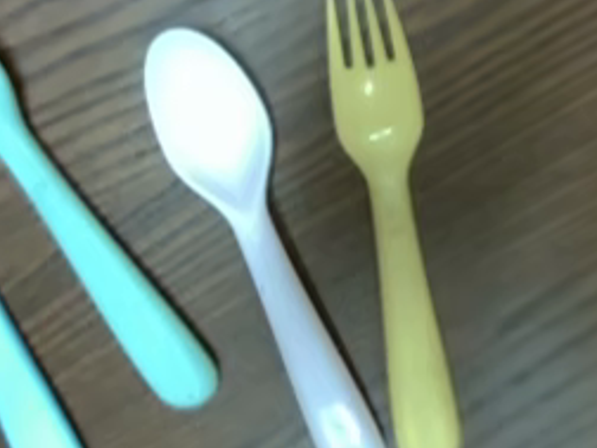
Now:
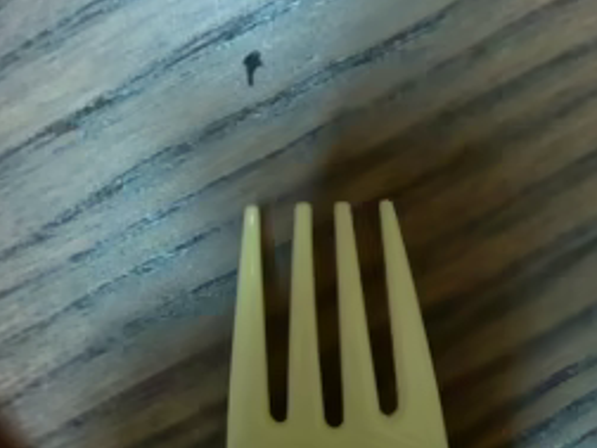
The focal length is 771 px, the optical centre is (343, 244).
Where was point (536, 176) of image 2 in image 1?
out of view
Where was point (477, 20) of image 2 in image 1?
out of view
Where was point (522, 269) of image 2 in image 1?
[472, 8]
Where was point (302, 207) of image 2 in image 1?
out of view
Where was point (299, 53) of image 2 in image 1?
out of view
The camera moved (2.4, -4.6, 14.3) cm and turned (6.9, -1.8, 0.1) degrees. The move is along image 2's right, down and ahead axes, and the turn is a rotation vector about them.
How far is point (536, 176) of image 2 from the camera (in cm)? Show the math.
Same point in image 1: out of view, so can't triangulate
Depth ≈ 9.1 cm
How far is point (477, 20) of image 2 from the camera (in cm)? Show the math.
Same point in image 1: out of view, so can't triangulate
Depth ≈ 8.8 cm
